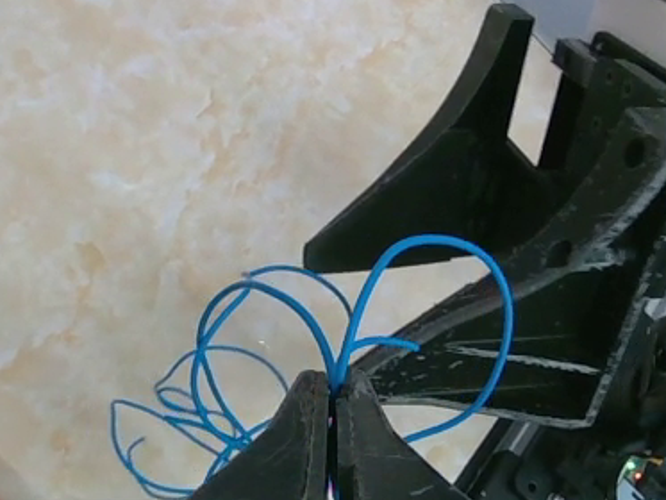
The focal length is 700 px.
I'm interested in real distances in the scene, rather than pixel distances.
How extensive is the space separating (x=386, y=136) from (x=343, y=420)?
0.45m

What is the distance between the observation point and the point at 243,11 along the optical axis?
53.2 cm

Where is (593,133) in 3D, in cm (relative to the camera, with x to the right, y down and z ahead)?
(8.2, -3.6, 22.2)

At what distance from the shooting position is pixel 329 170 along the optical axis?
0.52 m

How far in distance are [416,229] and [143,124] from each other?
26.0 centimetres

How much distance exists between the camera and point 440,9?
0.61 metres

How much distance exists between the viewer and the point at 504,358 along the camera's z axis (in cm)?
20.8

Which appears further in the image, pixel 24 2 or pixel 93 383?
pixel 24 2

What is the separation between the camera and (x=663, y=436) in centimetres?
42.1

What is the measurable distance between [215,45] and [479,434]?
1.110ft

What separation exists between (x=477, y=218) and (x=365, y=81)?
29.6 centimetres

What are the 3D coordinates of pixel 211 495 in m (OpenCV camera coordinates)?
(-0.014, 0.029, 0.080)

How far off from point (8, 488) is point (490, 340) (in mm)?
297

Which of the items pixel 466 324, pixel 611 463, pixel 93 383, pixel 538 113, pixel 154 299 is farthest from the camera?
pixel 538 113

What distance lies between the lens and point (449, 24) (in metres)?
0.61

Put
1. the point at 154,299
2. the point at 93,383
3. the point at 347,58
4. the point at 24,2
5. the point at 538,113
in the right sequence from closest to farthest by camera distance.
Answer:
the point at 93,383
the point at 154,299
the point at 24,2
the point at 347,58
the point at 538,113

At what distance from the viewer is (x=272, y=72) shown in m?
0.53

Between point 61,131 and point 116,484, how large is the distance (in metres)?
0.22

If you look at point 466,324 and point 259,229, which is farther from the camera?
point 259,229

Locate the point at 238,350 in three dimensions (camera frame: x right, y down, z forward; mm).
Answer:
(-61, 65, 445)

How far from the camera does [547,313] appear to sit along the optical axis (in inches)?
8.16

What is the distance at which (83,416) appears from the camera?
0.40 metres
